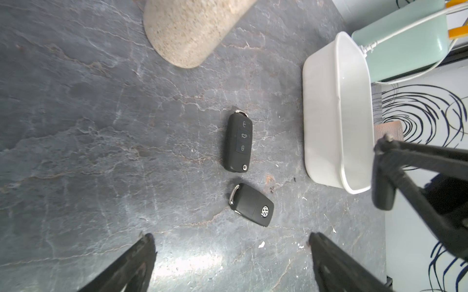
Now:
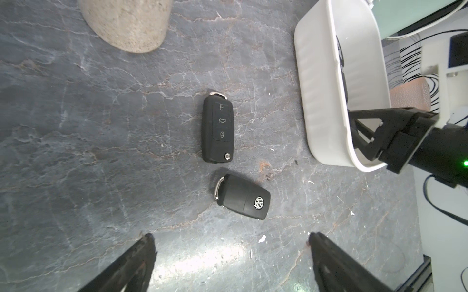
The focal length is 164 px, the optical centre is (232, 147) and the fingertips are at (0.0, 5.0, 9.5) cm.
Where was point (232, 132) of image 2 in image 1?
[250, 146]
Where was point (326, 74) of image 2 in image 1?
[328, 107]
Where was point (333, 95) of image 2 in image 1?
[333, 125]
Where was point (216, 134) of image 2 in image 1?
[238, 147]
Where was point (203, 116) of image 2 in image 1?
[228, 130]
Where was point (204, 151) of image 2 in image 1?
[226, 160]
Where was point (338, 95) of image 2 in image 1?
[337, 125]
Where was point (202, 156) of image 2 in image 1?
[223, 164]
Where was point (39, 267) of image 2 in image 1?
[81, 247]
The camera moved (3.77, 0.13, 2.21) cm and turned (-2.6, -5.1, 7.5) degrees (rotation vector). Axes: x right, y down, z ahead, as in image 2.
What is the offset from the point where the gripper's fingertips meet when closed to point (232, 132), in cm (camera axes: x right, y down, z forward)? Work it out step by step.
In image 1: (250, 146)
Lens distortion: small
Without the rotation = (250, 146) rotated by (2.6, 5.1, -7.5) degrees = (264, 135)
Parallax in x = 264 - 232 = 32 px
Pixels from centre = 264 - 232 = 32 px
Depth = (focal length * move right - pixels from centre * move ahead) / parallax = (164 * 3.77 - 32 * 2.21) / 32 = (618.28 - 70.72) / 32 = 547.56 / 32 = 17.1 cm
Right of the camera = (x - centre x) * depth / focal length = (232 - 232) * 17.1 / 164 = 0.0 cm
Down from the camera = (y - centre y) * depth / focal length = (132 - 147) * 17.1 / 164 = -1.6 cm
From the fingertips = (right, down, depth) - fingertips = (0.0, -1.6, 17.1) - (0.0, 5.0, 9.5) = (0.0, -6.6, 7.6) cm
Between the fingers? no
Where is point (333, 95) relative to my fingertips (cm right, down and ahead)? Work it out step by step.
In image 1: (333, 125)
Lens distortion: small
Without the rotation = (333, 125) rotated by (2.6, 5.1, -7.5) degrees = (351, 101)
Parallax in x = 351 - 333 = 18 px
Pixels from centre = 351 - 232 = 119 px
Depth = (focal length * move right - pixels from centre * move ahead) / parallax = (164 * 3.77 - 119 * 2.21) / 18 = (618.28 - 262.99) / 18 = 355.29 / 18 = 19.7 cm
Right of the camera ~ 12.2 cm
Down from the camera ~ -5.9 cm
From the fingertips = (right, down, depth) - fingertips = (12.2, -5.9, 19.7) - (0.0, 5.0, 9.5) = (12.2, -10.9, 10.2) cm
Between the fingers? no
